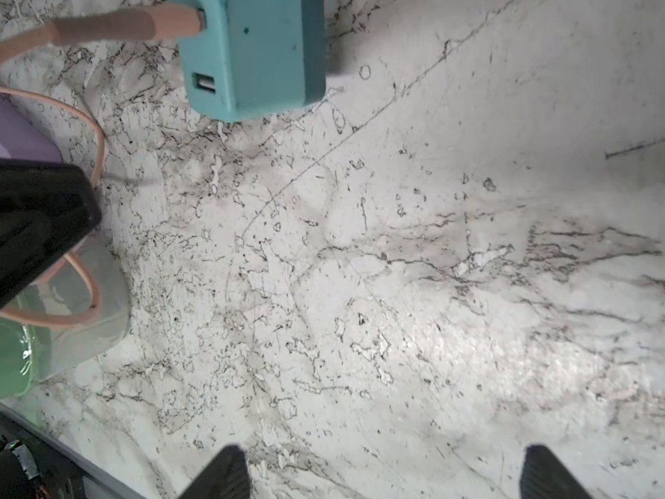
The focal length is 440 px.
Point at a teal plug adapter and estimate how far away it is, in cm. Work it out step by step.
Location: (253, 64)
Edges: (179, 47), (324, 44)
Span in the image = sqrt((324 - 179)^2 + (47 - 44)^2) = 145 px
Actual span ≈ 4.9 cm
Depth = focal length * actual span / span in the image = 440 * 4.9 / 145 = 14.9 cm
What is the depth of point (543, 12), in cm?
14.0
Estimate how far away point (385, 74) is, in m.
0.173
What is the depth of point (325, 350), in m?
0.215
